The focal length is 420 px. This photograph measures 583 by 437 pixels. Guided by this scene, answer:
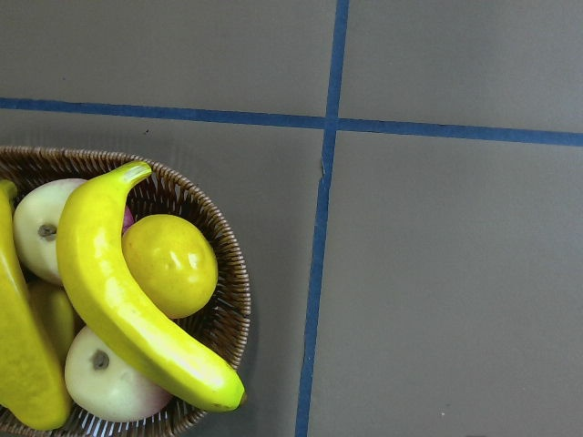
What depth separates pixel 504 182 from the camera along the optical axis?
0.331 metres

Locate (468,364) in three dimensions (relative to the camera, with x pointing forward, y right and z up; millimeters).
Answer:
(338, 141, -119)

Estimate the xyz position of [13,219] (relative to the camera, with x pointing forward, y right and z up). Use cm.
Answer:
(29.7, -19.8, -0.2)

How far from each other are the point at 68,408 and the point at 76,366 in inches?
1.39

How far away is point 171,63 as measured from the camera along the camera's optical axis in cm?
36.2

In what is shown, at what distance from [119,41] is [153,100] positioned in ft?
0.200

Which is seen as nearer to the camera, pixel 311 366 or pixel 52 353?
pixel 52 353

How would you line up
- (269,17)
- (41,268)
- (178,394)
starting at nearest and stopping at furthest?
(178,394) → (41,268) → (269,17)

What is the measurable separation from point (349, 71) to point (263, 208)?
13.2 cm

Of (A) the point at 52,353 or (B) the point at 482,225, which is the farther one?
(B) the point at 482,225

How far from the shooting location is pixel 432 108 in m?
0.336

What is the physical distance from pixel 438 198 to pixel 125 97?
27.9cm

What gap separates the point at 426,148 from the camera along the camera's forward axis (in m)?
0.338

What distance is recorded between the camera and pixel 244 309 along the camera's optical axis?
313 millimetres

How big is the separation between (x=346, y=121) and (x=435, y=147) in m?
0.074

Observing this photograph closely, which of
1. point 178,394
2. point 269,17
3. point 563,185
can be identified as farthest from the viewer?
point 269,17

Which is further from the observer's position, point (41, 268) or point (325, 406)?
point (325, 406)

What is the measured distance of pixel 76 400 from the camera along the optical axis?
29.0 cm

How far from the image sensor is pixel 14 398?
275mm

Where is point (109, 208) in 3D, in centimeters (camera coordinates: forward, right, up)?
(27.3, -11.9, 0.5)

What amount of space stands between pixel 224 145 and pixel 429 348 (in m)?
0.238

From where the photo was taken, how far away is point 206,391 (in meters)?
0.264

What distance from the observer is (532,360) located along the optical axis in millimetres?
333
